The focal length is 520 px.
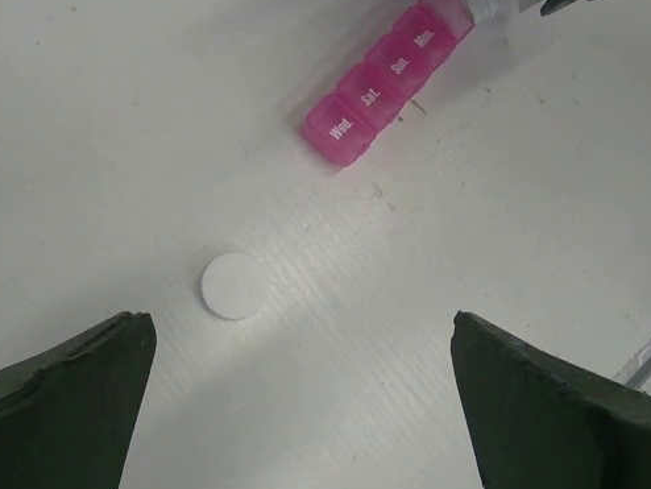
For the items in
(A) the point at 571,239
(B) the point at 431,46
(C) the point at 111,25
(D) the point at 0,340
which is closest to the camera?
(D) the point at 0,340

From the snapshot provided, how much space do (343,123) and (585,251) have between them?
19.9cm

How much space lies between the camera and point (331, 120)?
0.31 m

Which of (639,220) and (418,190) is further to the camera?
(639,220)

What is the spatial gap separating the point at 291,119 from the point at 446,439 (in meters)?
0.22

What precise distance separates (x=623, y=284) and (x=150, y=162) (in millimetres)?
333

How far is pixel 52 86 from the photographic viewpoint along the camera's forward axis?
0.29 metres

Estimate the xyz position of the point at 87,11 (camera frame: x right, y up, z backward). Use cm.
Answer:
(-14.1, 13.8, -30.1)

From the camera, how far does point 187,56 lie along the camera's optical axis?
0.31m

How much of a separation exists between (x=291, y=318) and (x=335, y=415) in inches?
2.50

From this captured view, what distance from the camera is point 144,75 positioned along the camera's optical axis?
12.00 inches

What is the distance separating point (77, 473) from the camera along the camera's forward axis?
99 millimetres

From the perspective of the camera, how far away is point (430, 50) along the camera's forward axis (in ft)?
1.10

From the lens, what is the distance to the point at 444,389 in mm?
327

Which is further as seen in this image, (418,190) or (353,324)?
(418,190)

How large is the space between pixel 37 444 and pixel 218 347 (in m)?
0.21

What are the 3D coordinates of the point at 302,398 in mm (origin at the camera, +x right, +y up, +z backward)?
(-14, -91, -301)

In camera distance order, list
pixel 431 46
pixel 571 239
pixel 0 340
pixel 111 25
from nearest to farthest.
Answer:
pixel 0 340 → pixel 111 25 → pixel 431 46 → pixel 571 239

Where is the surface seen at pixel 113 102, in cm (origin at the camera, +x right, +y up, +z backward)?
(-12.4, 8.3, -29.8)

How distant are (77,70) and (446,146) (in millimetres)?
235

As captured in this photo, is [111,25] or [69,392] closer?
[69,392]

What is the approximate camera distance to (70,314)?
0.897 ft

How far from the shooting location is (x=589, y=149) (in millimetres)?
385
